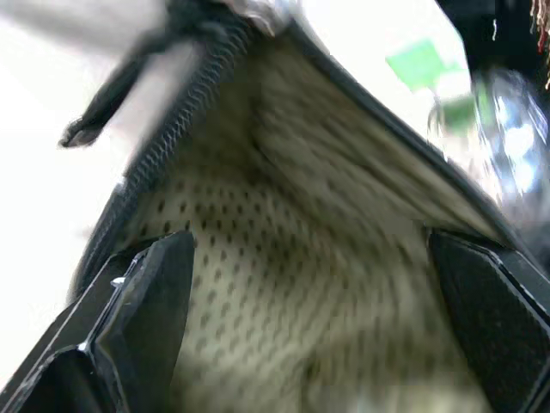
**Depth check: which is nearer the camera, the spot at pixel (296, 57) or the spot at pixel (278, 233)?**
spot at pixel (296, 57)

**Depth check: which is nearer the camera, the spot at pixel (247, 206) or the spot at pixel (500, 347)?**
spot at pixel (500, 347)

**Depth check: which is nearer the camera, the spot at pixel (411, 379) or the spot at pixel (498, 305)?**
spot at pixel (498, 305)

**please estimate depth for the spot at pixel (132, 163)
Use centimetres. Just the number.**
8.0

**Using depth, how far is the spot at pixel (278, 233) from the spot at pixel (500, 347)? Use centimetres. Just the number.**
9.7

